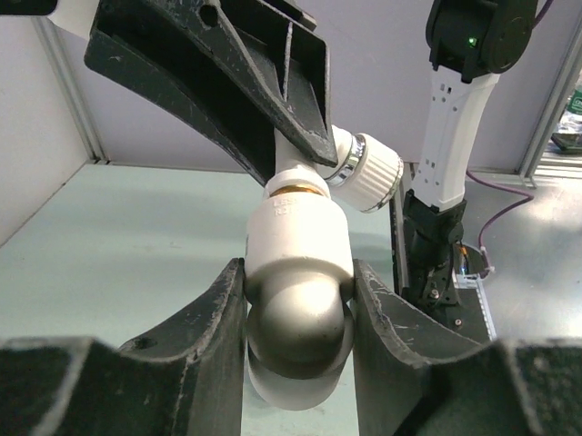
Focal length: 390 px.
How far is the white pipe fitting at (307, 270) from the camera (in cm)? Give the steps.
Real size ≈ 3.3 cm
Opposite edges: (245, 270), (352, 270)
Size in pixels = 352 - 245 = 107 px
Distance from the camera = focal length · real size / size in pixels = 390 · 3.3 / 107 = 12.0 cm
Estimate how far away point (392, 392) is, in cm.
7.0
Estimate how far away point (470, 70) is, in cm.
41.1
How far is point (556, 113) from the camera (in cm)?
78.8
